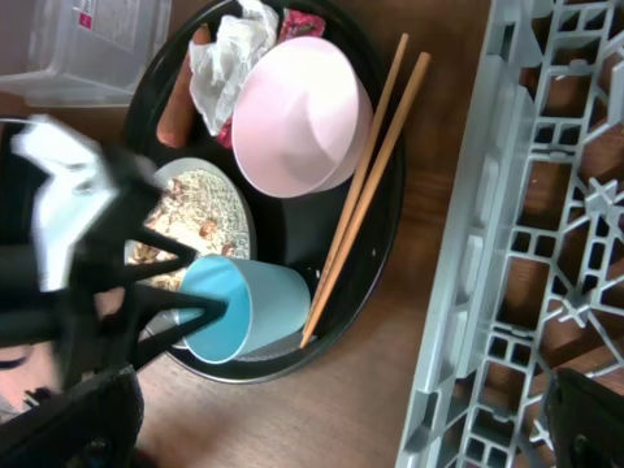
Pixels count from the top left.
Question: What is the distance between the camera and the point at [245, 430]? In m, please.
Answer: 0.399 metres

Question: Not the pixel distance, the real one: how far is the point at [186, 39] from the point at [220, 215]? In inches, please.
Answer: 7.6 inches

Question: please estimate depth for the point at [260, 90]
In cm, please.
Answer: 35.4 centimetres

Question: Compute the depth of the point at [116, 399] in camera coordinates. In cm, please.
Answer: 8.9 centimetres

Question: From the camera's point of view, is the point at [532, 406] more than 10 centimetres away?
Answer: Yes

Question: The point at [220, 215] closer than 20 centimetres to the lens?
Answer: No

